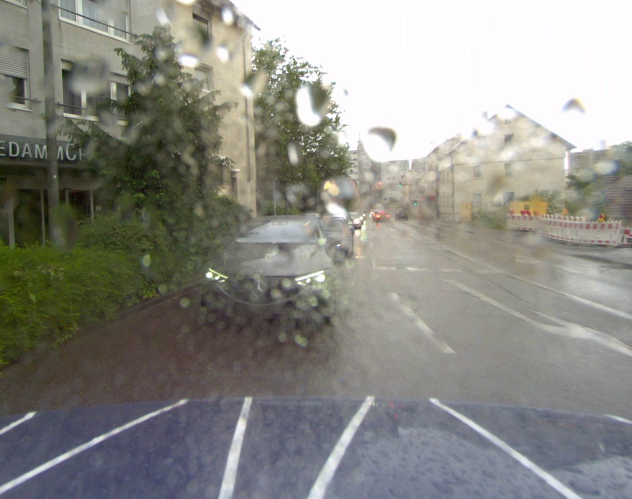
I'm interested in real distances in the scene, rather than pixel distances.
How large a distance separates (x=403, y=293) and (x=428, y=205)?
2200 inches

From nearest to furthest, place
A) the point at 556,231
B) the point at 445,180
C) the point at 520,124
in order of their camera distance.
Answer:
the point at 556,231 → the point at 520,124 → the point at 445,180

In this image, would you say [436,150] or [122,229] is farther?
[436,150]

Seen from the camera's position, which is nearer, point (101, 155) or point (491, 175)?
point (101, 155)

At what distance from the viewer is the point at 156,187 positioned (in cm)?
695

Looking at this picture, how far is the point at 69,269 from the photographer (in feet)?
15.0

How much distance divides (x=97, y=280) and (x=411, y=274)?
8.04 m

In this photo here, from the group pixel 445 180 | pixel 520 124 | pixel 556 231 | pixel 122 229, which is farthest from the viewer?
pixel 445 180

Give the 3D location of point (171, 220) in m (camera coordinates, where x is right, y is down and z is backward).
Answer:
(-3.08, -0.59, -7.16)

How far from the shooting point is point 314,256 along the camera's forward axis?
569cm

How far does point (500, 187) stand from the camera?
132ft

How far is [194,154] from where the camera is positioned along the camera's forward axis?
25.6ft

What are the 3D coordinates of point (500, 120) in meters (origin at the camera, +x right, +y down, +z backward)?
(17.85, -13.08, -39.25)

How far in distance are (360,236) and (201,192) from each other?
694 inches

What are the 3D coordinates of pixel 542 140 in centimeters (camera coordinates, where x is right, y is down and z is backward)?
(2131, -1079, -3904)

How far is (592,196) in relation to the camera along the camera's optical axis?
7404 cm

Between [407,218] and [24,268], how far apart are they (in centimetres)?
5668

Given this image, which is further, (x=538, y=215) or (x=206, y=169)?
(x=538, y=215)

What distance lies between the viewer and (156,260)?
6.27 metres

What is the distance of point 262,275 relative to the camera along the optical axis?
4.82 metres

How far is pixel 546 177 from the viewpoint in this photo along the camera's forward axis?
39.5 metres

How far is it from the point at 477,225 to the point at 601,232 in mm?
16548

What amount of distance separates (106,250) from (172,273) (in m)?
1.41
